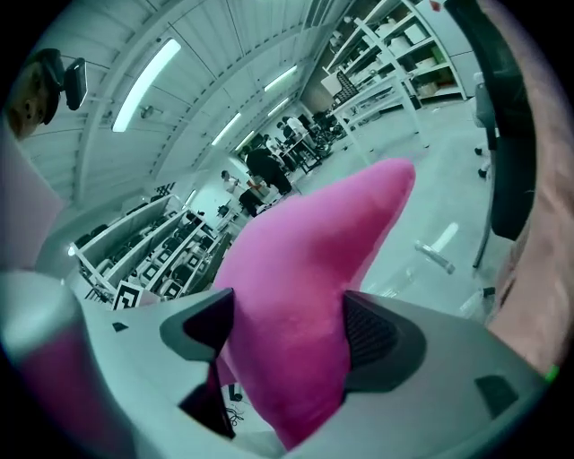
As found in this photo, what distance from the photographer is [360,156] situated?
1796 mm

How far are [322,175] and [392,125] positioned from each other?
61.94 inches

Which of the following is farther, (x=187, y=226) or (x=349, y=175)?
(x=187, y=226)

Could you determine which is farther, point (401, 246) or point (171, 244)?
point (171, 244)

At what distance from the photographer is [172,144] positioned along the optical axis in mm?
2137

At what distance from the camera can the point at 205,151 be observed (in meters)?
3.806

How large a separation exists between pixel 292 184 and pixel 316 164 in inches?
31.43

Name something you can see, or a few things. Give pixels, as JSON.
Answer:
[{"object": "pink star pillow", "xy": [314, 241]}]

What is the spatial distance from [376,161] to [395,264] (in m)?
1.371

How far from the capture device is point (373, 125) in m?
2.281

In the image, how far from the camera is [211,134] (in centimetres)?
340.3

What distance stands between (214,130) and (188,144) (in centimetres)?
100.4

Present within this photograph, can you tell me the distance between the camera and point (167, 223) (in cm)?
165.5

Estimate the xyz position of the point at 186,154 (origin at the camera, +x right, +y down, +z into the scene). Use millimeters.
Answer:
(-2915, -2055, 3077)

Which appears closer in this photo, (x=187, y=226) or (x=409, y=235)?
(x=409, y=235)

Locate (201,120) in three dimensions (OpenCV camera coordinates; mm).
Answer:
(-2082, -2551, 2434)

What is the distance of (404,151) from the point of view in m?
1.103

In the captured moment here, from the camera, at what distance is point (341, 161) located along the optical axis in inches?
86.55
